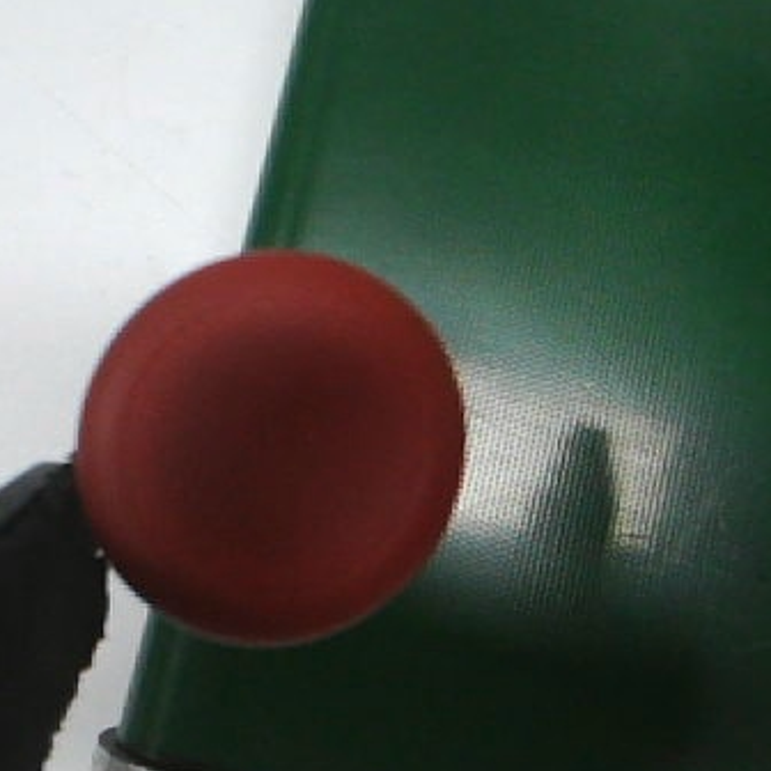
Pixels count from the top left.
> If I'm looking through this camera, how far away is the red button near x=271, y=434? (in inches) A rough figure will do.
Around 4 in
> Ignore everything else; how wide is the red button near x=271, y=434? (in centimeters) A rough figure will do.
Around 4 cm
